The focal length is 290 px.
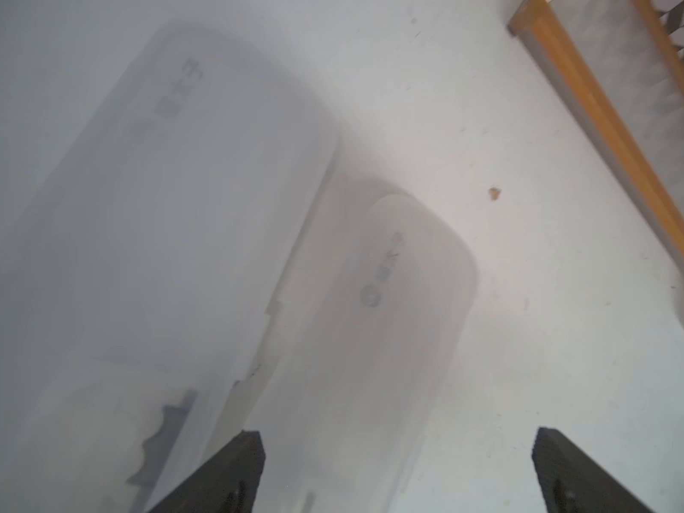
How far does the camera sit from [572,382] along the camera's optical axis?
0.630ft

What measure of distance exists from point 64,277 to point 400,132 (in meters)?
0.17

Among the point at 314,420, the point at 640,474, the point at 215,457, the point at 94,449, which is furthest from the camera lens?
the point at 640,474

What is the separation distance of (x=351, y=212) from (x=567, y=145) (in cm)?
21.3

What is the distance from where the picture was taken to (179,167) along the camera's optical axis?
0.444 feet

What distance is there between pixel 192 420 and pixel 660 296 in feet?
1.32

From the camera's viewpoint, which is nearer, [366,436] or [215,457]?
[215,457]

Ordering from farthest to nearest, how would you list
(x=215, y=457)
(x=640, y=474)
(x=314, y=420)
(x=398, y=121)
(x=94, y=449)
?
(x=640, y=474)
(x=398, y=121)
(x=314, y=420)
(x=94, y=449)
(x=215, y=457)

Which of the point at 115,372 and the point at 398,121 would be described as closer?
the point at 115,372

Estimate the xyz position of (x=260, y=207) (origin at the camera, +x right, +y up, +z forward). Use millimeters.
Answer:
(-37, 21, 143)

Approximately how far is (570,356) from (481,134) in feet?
0.56

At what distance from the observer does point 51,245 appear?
0.12m

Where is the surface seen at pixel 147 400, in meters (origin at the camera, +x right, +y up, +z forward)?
(-0.073, -0.052, 0.118)

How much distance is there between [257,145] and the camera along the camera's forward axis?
0.15 meters

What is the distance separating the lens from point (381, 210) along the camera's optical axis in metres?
0.16

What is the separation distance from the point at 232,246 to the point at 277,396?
67mm

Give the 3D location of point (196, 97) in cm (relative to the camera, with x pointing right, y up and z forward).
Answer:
(-6.3, 6.6, 14.2)

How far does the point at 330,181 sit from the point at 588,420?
0.824ft

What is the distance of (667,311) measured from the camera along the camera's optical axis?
24.7cm

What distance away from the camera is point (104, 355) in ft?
0.38

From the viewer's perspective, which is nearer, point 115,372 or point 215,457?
point 215,457

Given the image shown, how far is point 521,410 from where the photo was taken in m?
0.17

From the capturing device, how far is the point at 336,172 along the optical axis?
15.9 cm
